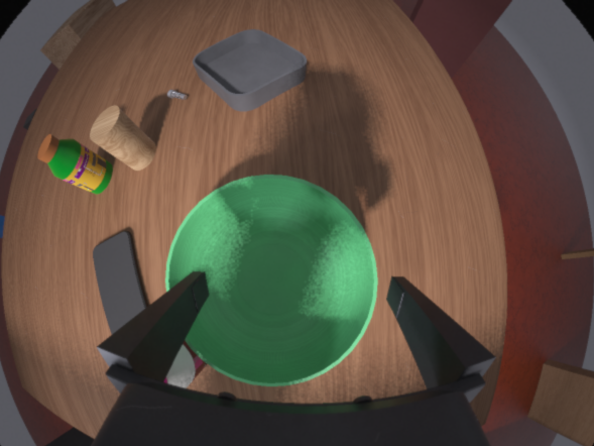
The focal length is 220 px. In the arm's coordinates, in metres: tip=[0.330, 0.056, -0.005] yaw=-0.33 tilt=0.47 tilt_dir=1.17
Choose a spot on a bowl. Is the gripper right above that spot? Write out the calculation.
Bowl: pixel (275, 280)
Spot straight below the gripper: (295, 279)
Offset right in the image ≈ -0.018 m
Offset up in the image ≈ -0.001 m
Image right, in the arm's axes = (cos(yaw), sin(yaw)) = (cos(-0.33), sin(-0.33)) = (0.946, -0.324)
Image up, in the arm's axes = (-sin(yaw), cos(yaw)) = (0.324, 0.946)
Move = offset right × image right + offset up × image up = -0.018 × (0.946, -0.324) + (-0.001) × (0.324, 0.946) = (-0.017, 0.005) m
New position = tip + move = (0.330, 0.056) + (-0.017, 0.005) = (0.313, 0.061) m
Length of the move = √((-0.017)² + 0.005²) = 0.018 m
Lined up (within 0.02 m)? 0.018 < 0.02, so yes
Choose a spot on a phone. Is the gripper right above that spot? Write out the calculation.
Phone: pixel (119, 280)
Spot straight below the gripper: (295, 279)
Offset right in the image ≈ -0.203 m
Offset up in the image ≈ -0.015 m
Image right, in the arm's axes = (cos(yaw), sin(yaw)) = (cos(-0.33), sin(-0.33)) = (0.946, -0.324)
Image up, in the arm's axes = (-sin(yaw), cos(yaw)) = (0.324, 0.946)
Move = offset right × image right + offset up × image up = -0.203 × (0.946, -0.324) + (-0.015) × (0.324, 0.946) = (-0.197, 0.052) m
New position = tip + move = (0.330, 0.056) + (-0.197, 0.052) = (0.133, 0.108) m
Length of the move = √((-0.197)² + 0.052²) = 0.204 m
Lined up (within 0.02 m)? 0.204 ≥ 0.02, so no
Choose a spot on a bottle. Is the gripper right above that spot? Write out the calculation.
Bottle: pixel (76, 163)
Spot straight below the gripper: (295, 279)
Offset right in the image ≈ -0.255 m
Offset up in the image ≈ 0.111 m
Image right, in the arm's axes = (cos(yaw), sin(yaw)) = (cos(-0.33), sin(-0.33)) = (0.946, -0.324)
Image up, in the arm's axes = (-sin(yaw), cos(yaw)) = (0.324, 0.946)
Move = offset right × image right + offset up × image up = -0.255 × (0.946, -0.324) + 0.111 × (0.324, 0.946) = (-0.205, 0.188) m
New position = tip + move = (0.330, 0.056) + (-0.205, 0.188) = (0.125, 0.244) m
Length of the move = √((-0.205)² + 0.188²) = 0.278 m
Lined up (within 0.02 m)? 0.278 ≥ 0.02, so no
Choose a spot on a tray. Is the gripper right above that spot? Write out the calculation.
Tray: pixel (250, 69)
Spot straight below the gripper: (295, 279)
Offset right in the image ≈ -0.069 m
Offset up in the image ≈ 0.276 m
Image right, in the arm's axes = (cos(yaw), sin(yaw)) = (cos(-0.33), sin(-0.33)) = (0.946, -0.324)
Image up, in the arm's axes = (-sin(yaw), cos(yaw)) = (0.324, 0.946)
Move = offset right × image right + offset up × image up = -0.069 × (0.946, -0.324) + 0.276 × (0.324, 0.946) = (0.024, 0.283) m
New position = tip + move = (0.330, 0.056) + (0.024, 0.283) = (0.354, 0.339) m
Length of the move = √(0.024² + 0.283²) = 0.284 m
Lined up (within 0.02 m)? 0.284 ≥ 0.02, so no
